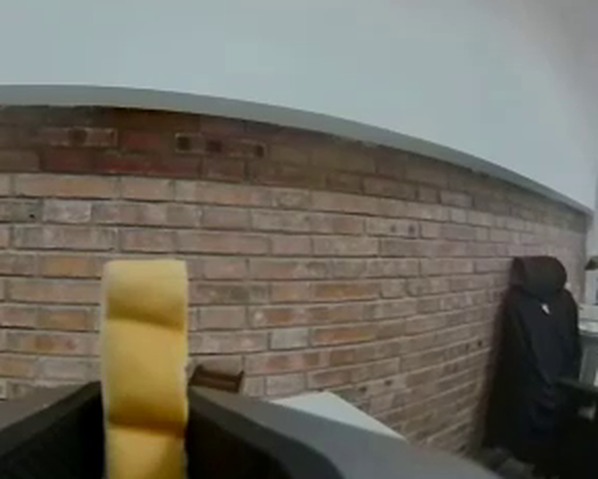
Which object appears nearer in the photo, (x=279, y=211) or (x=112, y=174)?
(x=112, y=174)

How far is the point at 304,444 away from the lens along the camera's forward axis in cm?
7.5

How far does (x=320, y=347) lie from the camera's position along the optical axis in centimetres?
85.0

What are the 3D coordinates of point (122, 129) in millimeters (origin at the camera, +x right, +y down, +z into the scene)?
(-363, -250, 580)

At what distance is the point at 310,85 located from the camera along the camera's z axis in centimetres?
69.0

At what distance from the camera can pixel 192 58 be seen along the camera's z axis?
1.771 feet

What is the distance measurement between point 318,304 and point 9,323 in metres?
0.744

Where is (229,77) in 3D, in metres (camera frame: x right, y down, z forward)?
(-0.115, -0.324, 0.582)

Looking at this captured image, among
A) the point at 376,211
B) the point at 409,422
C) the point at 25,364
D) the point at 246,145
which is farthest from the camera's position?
the point at 409,422

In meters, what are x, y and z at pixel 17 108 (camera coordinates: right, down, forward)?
(-0.565, -0.300, 0.446)

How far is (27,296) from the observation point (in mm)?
459

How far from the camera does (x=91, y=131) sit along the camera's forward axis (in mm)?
542

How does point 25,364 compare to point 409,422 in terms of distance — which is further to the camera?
point 409,422

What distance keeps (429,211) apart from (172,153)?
849mm

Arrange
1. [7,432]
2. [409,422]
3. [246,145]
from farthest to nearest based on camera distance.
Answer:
1. [409,422]
2. [246,145]
3. [7,432]

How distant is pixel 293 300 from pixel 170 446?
0.723m

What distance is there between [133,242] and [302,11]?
0.686 meters

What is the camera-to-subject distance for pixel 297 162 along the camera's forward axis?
32.38 inches

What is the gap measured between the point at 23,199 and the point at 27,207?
0.021m

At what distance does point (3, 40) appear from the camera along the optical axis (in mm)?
326

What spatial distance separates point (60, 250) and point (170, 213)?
253mm

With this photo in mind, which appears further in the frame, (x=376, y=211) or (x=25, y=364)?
(x=376, y=211)

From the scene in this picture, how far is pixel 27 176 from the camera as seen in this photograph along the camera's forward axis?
463 mm
